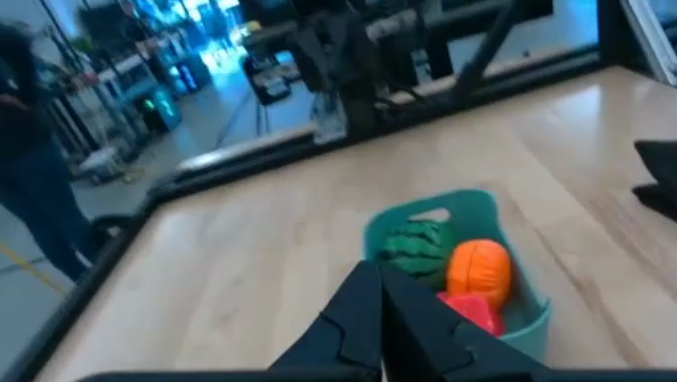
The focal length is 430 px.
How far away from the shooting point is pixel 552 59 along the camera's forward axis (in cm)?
65.4

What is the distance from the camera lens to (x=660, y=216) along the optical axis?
32.9 cm

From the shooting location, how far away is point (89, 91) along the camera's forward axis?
13.077 feet

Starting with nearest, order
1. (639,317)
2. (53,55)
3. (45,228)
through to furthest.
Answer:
(639,317), (45,228), (53,55)

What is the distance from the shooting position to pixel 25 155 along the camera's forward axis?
1814 millimetres

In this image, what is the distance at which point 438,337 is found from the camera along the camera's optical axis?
0.067 meters

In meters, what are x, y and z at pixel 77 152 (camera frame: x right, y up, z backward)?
(-2.462, 0.362, -4.078)

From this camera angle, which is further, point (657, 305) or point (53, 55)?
point (53, 55)

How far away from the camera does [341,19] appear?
40.2 centimetres

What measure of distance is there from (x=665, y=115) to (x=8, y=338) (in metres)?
2.885

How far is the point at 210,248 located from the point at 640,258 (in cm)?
43.6

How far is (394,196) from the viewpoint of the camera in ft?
1.611

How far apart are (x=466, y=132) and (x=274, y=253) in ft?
0.977

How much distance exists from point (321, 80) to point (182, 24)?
4470mm

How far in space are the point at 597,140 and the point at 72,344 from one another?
59.2cm

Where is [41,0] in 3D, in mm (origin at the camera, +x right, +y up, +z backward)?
(-2648, 1695, -3907)

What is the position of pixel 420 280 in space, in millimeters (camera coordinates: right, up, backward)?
(58, -63, -300)

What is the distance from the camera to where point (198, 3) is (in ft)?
14.131

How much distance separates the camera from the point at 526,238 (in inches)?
14.06

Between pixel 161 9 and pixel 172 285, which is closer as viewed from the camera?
pixel 172 285

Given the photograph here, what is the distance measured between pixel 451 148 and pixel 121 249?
469 mm

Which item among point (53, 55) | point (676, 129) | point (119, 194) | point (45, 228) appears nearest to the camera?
point (676, 129)
